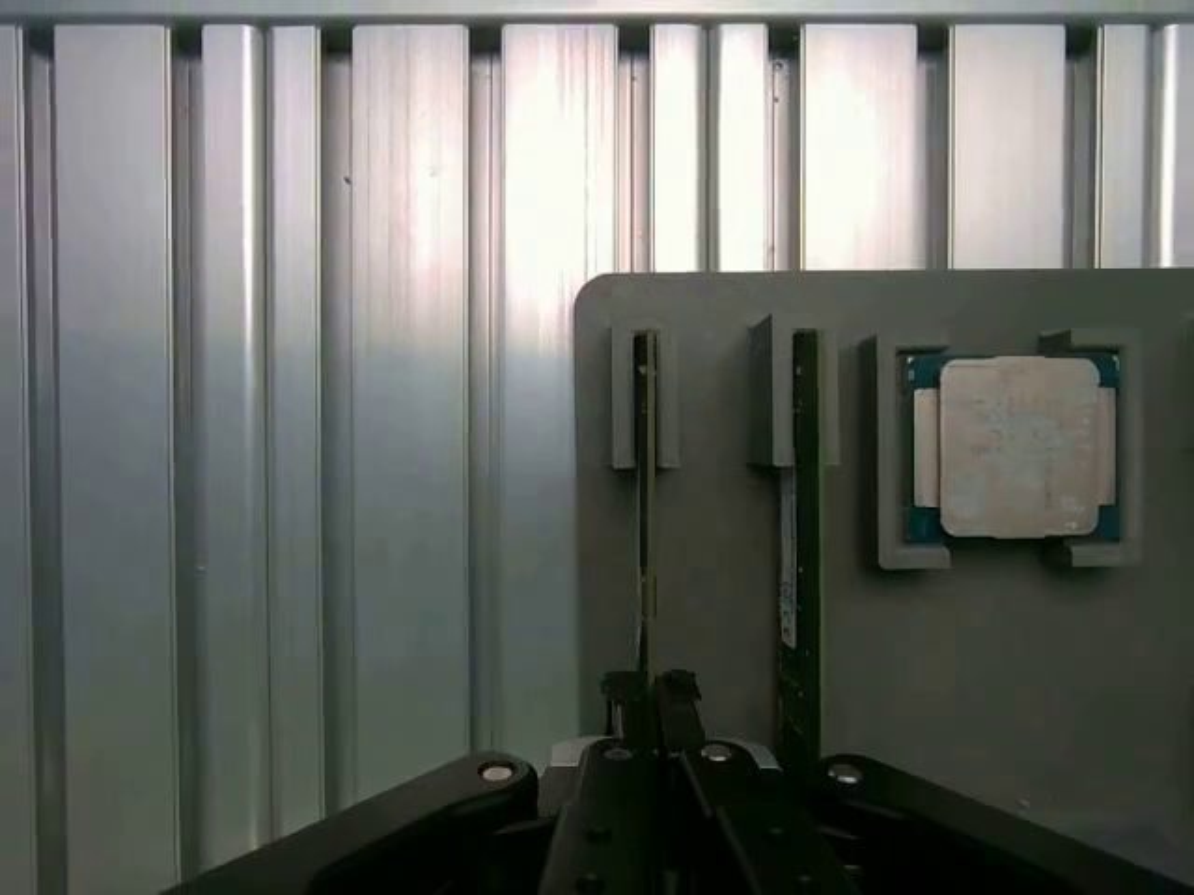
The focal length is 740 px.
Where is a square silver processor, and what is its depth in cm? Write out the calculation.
Position in the image: (1017, 450)
Endpoints: (1023, 357), (1023, 537)
Apparent size = 537 - 357 = 180 px
True size ≈ 4.3 cm
Distance from the camera = focal length * true size / apparent size = 740 * 4.3 / 180 = 17.7 cm
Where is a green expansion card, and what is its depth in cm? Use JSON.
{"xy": [801, 562], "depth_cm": 16.9}
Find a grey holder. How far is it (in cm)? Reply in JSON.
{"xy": [728, 618], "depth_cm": 18.8}
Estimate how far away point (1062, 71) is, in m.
0.194
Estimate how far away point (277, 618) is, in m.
0.197
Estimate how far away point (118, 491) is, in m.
0.196
